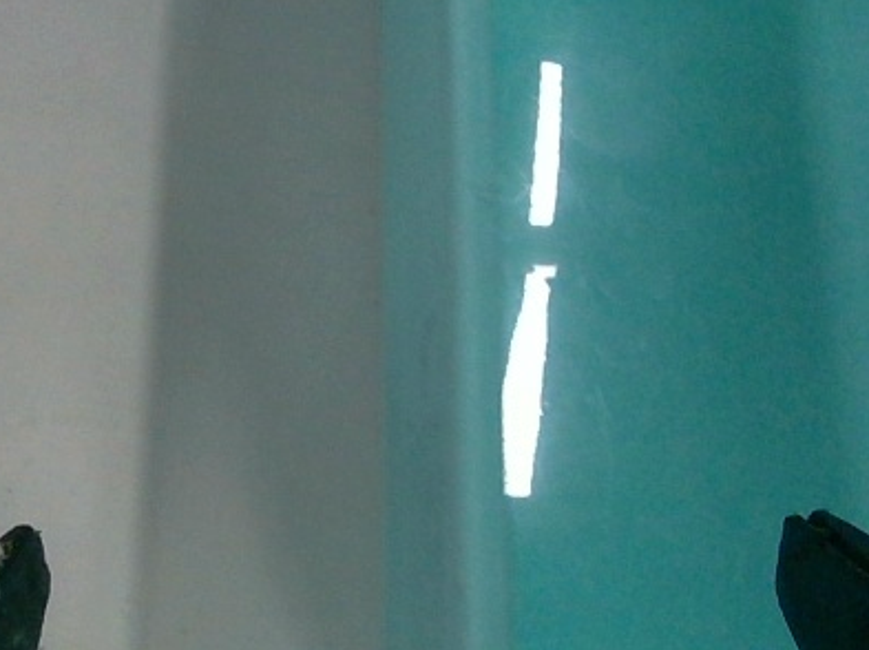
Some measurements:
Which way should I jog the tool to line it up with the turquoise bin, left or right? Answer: Right
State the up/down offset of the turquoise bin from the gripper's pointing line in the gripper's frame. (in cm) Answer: Up 2.7 centimetres
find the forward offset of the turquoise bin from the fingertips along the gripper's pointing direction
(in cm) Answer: 13.4 centimetres
